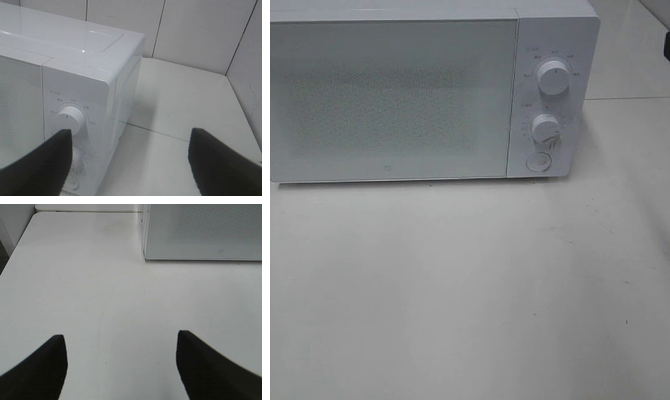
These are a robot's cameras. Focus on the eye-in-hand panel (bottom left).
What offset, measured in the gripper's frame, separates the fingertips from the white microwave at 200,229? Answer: right 171 millimeters; up 47 millimeters; forward 372 millimeters
